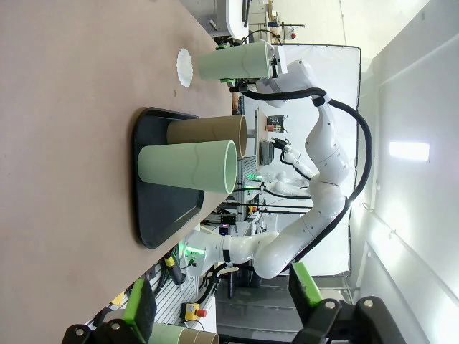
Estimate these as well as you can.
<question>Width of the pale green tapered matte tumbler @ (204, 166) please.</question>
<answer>Best guess: 6.8 cm.</answer>
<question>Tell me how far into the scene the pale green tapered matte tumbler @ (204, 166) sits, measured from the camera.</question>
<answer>About 37.0 cm.</answer>
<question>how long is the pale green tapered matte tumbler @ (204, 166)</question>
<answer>around 16.3 cm</answer>
